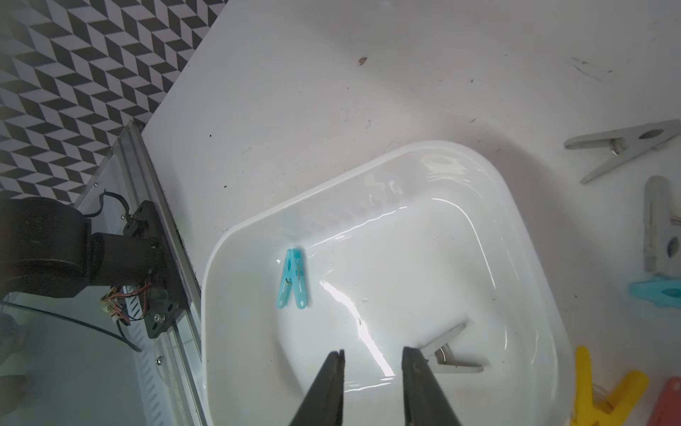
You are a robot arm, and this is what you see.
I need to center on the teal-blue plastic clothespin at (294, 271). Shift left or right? left
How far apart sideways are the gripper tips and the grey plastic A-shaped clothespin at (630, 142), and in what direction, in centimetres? right by 17.9 cm
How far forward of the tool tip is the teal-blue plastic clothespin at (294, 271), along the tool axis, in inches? 5.0 in
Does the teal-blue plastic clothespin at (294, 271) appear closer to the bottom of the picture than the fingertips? no
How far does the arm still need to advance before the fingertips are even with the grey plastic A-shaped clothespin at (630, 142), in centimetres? 10.2 cm
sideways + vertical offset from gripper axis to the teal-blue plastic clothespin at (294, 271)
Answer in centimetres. left by 6.2 cm; down by 5.9 cm
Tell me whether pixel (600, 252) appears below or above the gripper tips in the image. above
